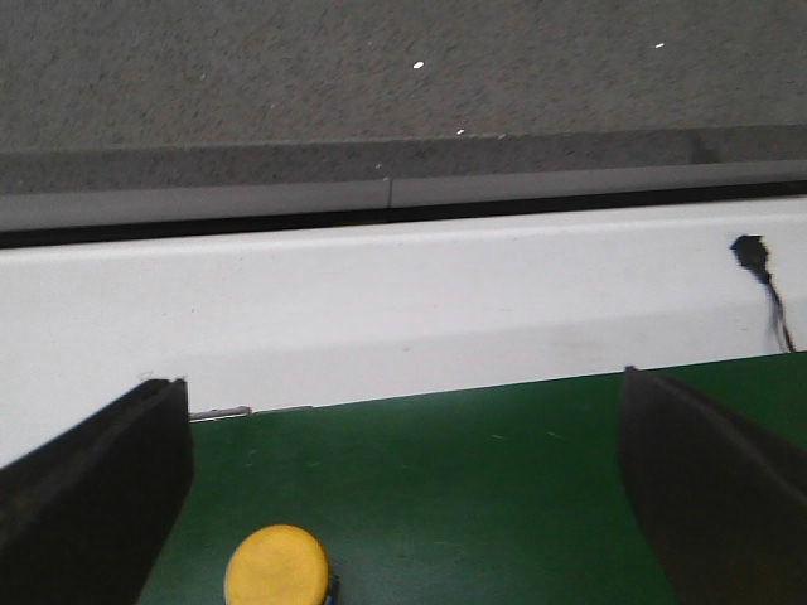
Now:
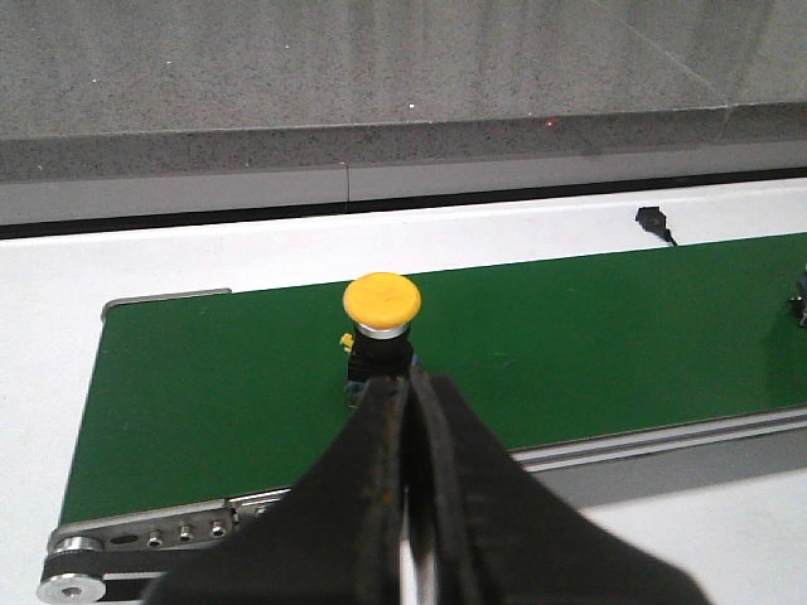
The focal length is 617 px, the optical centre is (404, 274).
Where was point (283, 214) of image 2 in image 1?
[313, 222]
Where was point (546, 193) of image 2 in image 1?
[628, 198]
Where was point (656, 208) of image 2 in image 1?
[758, 238]
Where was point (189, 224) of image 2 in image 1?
[204, 230]
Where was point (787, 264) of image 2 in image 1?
out of view
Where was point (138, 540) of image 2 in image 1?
out of view
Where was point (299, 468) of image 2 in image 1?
out of view
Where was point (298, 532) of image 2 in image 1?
on the gripper
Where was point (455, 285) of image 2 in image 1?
[523, 407]
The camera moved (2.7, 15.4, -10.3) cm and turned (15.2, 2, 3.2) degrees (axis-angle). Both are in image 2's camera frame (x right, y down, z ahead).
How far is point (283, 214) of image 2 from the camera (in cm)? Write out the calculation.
Same point in image 1: (313, 222)
Lens distortion: small
With the camera's turn undone = (313, 222) rotated by (-15.2, -2, -3.2) degrees = (291, 393)
Disparity in y = 393 - 214 = 179 px
Pixels from centre = 393 - 274 = 119 px
Depth = (focal length · move down - pixels from centre · move ahead) / disparity = (617 · 15.4 - 119 · (-10.3)) / 179 = (9501.8 - (-1225.7)) / 179 = 10727.5 / 179 = 59.9 cm
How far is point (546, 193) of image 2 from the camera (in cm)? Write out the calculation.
Same point in image 1: (628, 198)
Lens distortion: small
With the camera's turn undone = (628, 198) rotated by (-15.2, -2, -3.2) degrees = (604, 351)
Disparity in y = 351 - 193 = 158 px
Pixels from centre = 351 - 274 = 77 px
Depth = (focal length · move down - pixels from centre · move ahead) / disparity = (617 · 15.4 - 77 · (-10.3)) / 158 = (9501.8 - (-793.1)) / 158 = 10294.9 / 158 = 65.2 cm
